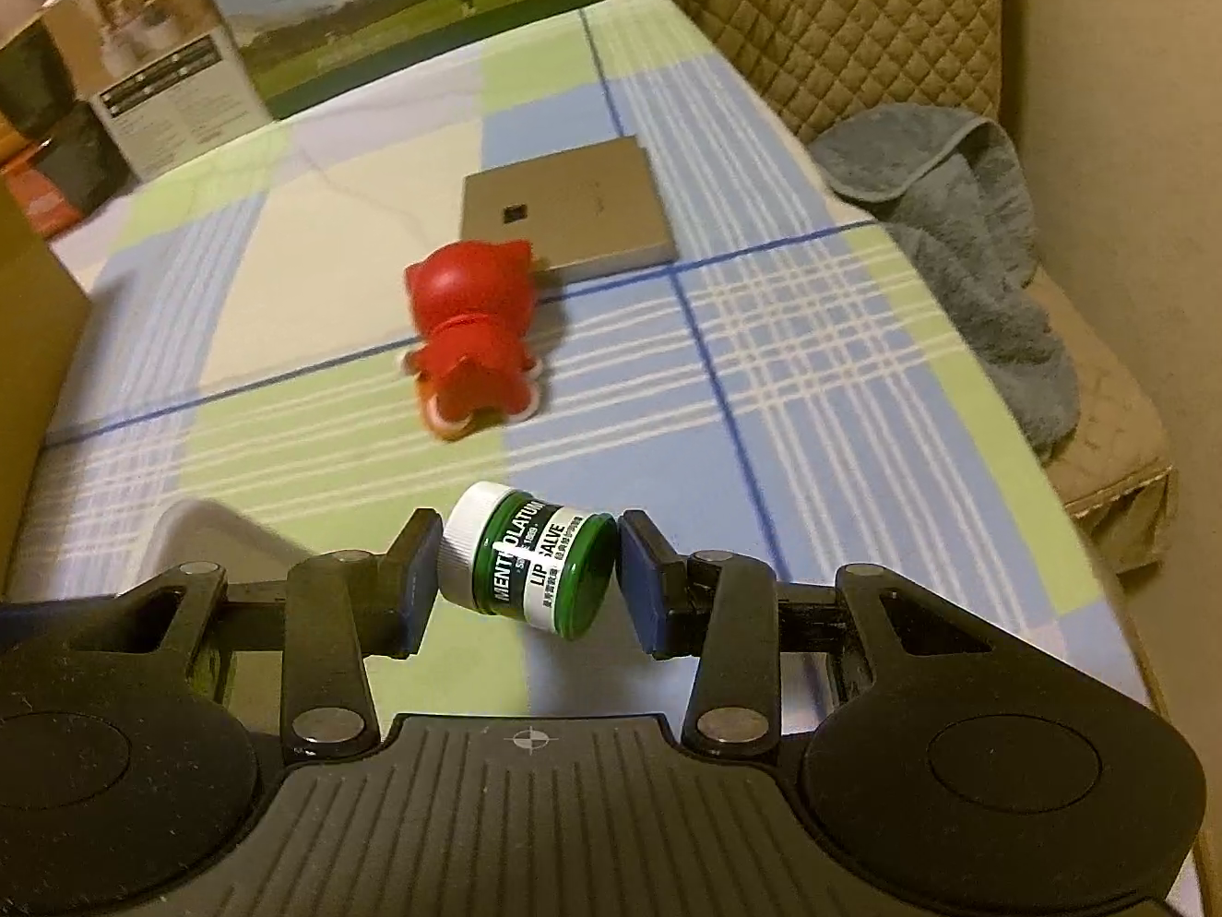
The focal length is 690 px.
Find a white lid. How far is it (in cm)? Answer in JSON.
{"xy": [477, 503], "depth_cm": 13.3}
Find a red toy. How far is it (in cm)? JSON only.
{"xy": [472, 299], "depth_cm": 23.9}
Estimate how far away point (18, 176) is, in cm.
43.4
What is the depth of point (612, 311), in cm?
26.6
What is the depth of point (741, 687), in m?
0.064
